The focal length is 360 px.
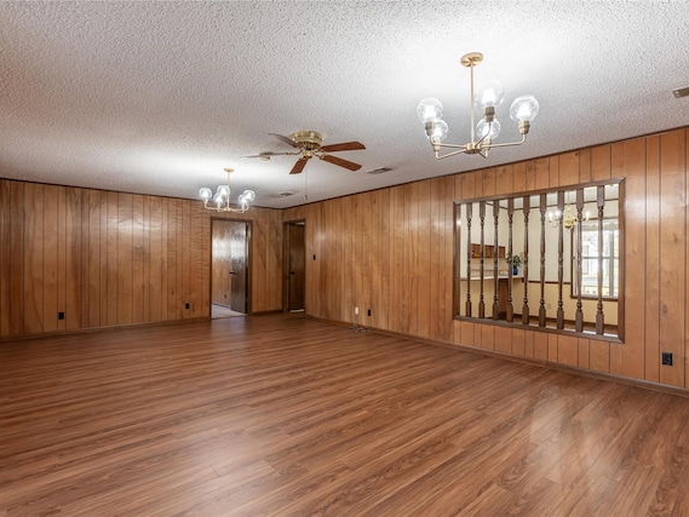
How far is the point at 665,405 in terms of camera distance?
300 centimetres

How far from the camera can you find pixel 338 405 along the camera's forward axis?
3038 millimetres

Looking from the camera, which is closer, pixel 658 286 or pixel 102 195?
pixel 658 286

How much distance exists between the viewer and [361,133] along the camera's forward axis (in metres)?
3.48

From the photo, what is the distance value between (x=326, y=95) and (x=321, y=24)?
787 millimetres

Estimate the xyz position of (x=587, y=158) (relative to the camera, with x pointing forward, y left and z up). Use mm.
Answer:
(3830, -2621, 1081)

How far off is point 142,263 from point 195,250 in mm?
974

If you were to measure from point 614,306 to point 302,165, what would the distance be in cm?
592

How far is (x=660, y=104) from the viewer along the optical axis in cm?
277

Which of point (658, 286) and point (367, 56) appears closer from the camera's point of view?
point (367, 56)

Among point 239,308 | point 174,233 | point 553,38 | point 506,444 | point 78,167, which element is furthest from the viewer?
point 239,308

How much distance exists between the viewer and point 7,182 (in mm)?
5654

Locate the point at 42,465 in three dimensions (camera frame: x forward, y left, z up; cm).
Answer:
(216, 174, -120)

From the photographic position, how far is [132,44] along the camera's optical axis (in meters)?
2.10

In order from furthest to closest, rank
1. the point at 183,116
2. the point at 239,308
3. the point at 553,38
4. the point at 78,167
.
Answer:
the point at 239,308
the point at 78,167
the point at 183,116
the point at 553,38

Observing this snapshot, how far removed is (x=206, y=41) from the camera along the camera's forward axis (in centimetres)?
207

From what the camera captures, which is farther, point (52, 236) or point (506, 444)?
point (52, 236)

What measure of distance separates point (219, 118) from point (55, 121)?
1.47 m

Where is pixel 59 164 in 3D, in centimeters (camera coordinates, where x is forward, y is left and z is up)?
(473, 360, 120)

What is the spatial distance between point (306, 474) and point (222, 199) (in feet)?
14.3

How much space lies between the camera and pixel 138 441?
8.05ft

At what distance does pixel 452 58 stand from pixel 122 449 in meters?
3.17

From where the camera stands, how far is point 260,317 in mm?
7856
